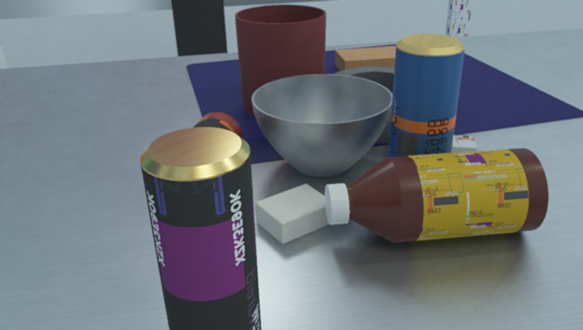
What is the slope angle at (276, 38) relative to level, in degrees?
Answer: About 89°
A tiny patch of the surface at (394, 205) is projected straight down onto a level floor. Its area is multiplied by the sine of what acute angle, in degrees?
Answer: About 21°
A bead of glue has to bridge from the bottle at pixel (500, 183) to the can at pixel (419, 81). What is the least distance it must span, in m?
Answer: About 0.010 m
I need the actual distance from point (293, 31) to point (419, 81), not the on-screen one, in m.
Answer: About 0.209 m
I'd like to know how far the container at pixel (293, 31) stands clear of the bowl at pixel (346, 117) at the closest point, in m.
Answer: About 0.052 m
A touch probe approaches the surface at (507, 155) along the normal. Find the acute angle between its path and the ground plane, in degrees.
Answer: About 88°
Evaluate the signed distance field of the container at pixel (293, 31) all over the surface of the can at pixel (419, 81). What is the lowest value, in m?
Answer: About 0.166 m
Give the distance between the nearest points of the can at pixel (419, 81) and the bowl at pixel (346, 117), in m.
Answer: About 0.004 m
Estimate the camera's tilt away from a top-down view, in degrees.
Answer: About 62°
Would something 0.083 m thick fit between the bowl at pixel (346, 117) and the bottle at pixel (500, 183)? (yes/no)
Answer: No
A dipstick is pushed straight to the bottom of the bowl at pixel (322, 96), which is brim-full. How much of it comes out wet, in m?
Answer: About 0.068 m
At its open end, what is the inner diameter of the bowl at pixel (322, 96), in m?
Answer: About 0.127 m
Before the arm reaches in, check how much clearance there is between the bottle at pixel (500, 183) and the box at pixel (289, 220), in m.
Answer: About 0.007 m
